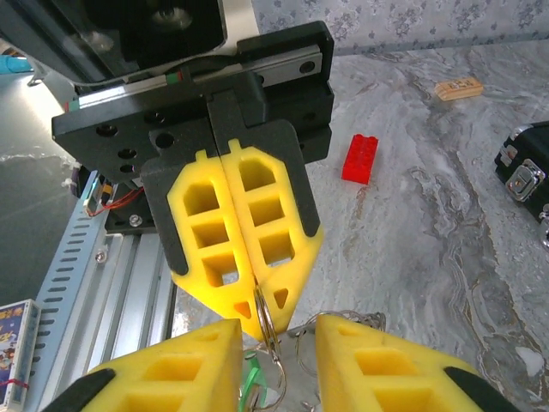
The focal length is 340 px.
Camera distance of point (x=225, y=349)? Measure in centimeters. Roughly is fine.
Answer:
7
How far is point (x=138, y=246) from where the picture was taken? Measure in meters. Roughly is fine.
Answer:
0.36
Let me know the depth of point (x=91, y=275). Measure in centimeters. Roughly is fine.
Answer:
33
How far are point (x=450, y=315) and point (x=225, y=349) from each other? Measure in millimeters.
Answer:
279
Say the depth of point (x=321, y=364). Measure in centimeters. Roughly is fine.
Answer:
8
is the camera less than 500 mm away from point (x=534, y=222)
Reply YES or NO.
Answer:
YES.
